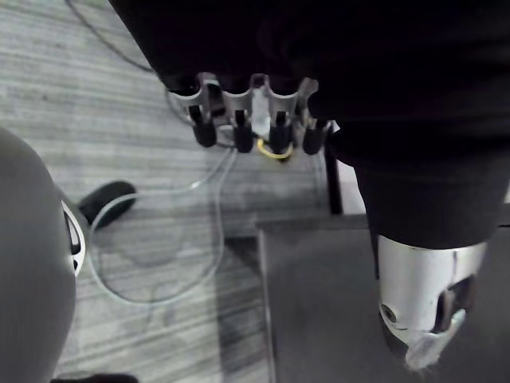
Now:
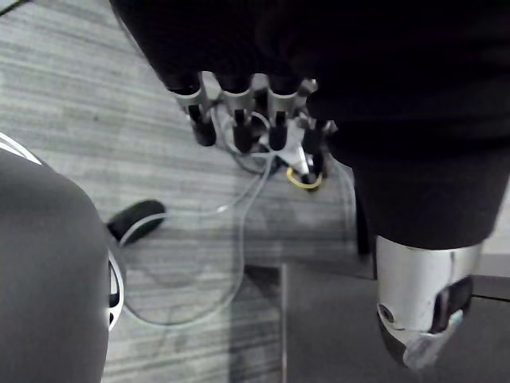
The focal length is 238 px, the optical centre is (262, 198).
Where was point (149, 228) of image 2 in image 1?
[121, 210]
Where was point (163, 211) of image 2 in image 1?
[133, 191]
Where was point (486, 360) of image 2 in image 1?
hidden
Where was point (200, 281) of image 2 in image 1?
[181, 257]
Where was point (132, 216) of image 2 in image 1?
[101, 199]
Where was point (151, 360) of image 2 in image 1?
[140, 336]
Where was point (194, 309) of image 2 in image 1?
[178, 285]
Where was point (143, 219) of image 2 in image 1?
[112, 201]
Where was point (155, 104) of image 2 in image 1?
[109, 78]
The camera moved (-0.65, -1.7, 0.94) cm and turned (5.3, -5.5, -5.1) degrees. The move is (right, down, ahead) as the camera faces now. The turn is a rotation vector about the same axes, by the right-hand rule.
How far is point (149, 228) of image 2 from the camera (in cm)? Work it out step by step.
In image 1: (121, 210)
Lens distortion: small
With the camera's turn undone = (121, 210) rotated by (-5.3, 5.5, 5.1) degrees = (148, 220)
Disparity in y = 220 - 228 = -8 px, too small to triangulate
Depth ≈ 54.4 cm
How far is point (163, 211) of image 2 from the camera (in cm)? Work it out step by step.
In image 1: (133, 191)
Lens distortion: small
With the camera's turn undone = (133, 191) rotated by (-5.3, 5.5, 5.1) degrees = (161, 203)
Disparity in y = 203 - 211 = -8 px, too small to triangulate
Depth ≈ 56.4 cm
